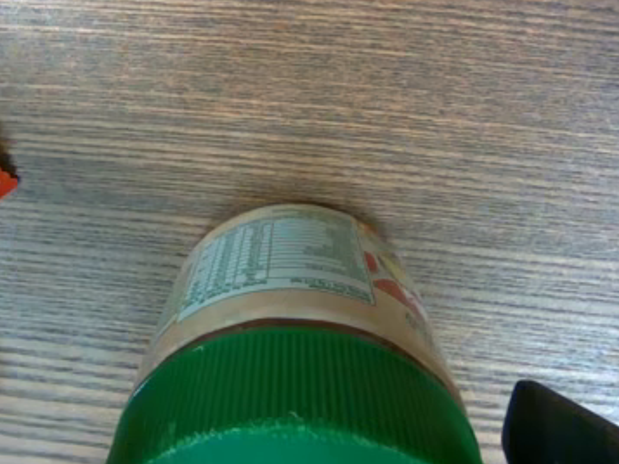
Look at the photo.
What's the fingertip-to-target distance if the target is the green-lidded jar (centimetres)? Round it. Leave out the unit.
2

